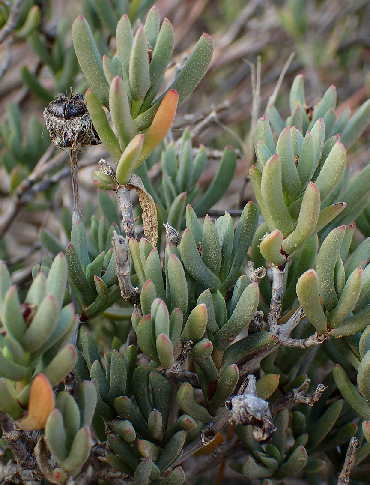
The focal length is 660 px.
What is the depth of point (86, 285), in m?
0.111
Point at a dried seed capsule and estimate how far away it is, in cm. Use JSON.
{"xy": [70, 121], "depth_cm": 10.9}
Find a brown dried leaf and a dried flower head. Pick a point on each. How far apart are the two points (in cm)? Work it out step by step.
Brown dried leaf: at (146, 208), depth ≈ 10.9 cm
Dried flower head: at (251, 410), depth ≈ 9.7 cm
Difference across the image ≈ 3.4 cm
Depth difference = 10.9 - 9.7 = 1.2 cm
Distance = sqrt(difference across the image^2 + depth difference^2) = sqrt(3.4^2 + 1.2^2) = 3.6 cm
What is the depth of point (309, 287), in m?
0.096
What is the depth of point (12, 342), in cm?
8.6
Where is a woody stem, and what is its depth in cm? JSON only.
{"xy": [75, 186], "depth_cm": 11.7}
